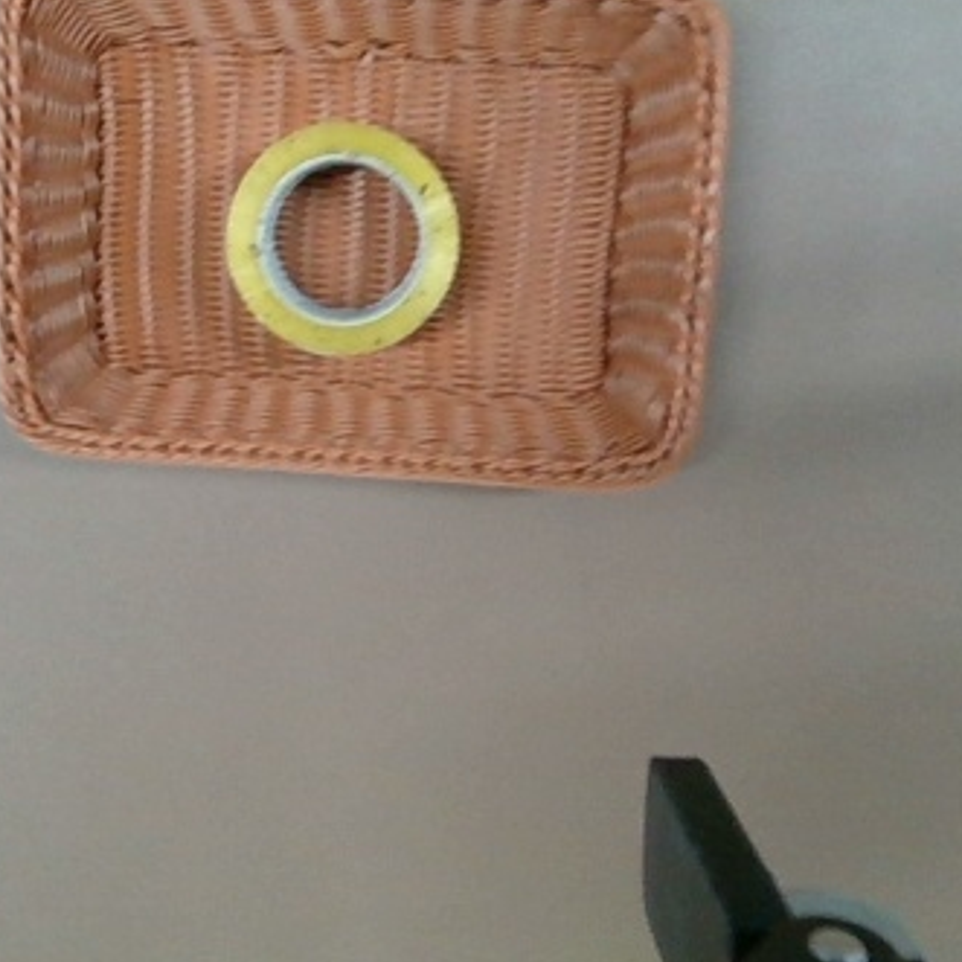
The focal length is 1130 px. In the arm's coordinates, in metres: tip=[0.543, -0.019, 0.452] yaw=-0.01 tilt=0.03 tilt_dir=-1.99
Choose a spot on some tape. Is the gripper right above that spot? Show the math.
Tape: pixel (329, 146)
Spot straight below the gripper: (378, 418)
Gap right in the image ≈ -0.020 m
Gap up in the image ≈ 0.136 m
Image right, in the arm's axes = (cos(yaw), sin(yaw)) = (cos(-0.01), sin(-0.01)) = (1.000, -0.010)
Image up, in the arm's axes = (-sin(yaw), cos(yaw)) = (0.010, 1.000)
Move = gap right * image right + gap up * image up = -0.020 * (1.000, -0.010) + 0.136 * (0.010, 1.000) = (-0.019, 0.136) m
Goal = tip + move = (0.543, -0.019) + (-0.019, 0.136) = (0.524, 0.117) m
Length of the move = sqrt((-0.019)^2 + 0.136^2) = 0.137 m
Lined up (within 0.02 m)? 0.137 >= 0.02, so no
